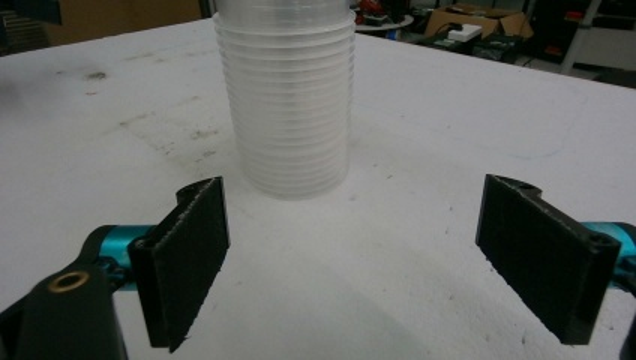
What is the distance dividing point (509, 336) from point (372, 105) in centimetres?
20.9

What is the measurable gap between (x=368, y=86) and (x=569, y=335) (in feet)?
0.94

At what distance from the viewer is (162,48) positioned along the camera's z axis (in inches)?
17.46

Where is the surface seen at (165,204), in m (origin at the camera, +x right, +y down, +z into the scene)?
(-0.088, 0.015, 0.189)

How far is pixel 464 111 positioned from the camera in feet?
0.92

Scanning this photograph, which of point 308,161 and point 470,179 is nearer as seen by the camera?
point 308,161

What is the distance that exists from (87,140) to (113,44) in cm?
29.6

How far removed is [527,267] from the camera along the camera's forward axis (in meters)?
0.08

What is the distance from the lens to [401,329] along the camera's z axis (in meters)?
0.13

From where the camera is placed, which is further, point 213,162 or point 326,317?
point 213,162

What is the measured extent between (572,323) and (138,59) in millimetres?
478

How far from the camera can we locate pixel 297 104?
0.16 metres

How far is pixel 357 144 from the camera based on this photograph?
24.0 centimetres

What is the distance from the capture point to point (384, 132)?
25.3cm

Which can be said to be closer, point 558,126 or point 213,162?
point 213,162

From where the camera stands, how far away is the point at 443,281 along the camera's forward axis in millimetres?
148

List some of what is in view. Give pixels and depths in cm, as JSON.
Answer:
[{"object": "cups", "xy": [290, 96], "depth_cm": 15.4}]

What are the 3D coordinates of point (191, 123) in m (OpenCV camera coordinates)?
(-0.104, -0.046, 0.267)
